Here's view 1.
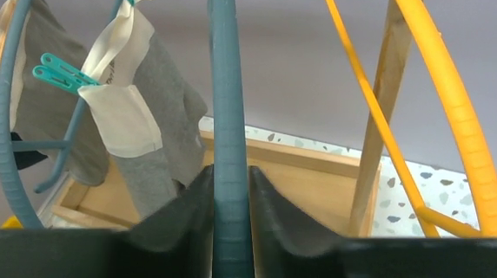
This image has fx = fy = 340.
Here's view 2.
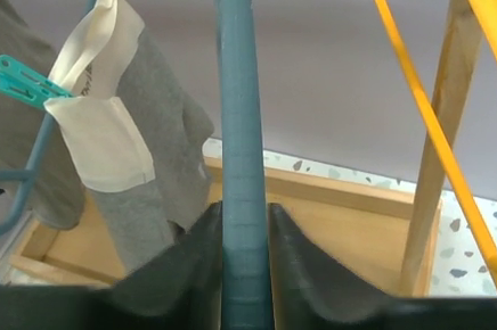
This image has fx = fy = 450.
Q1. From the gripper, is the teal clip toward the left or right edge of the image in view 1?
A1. Left

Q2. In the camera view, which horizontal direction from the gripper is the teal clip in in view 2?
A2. Left

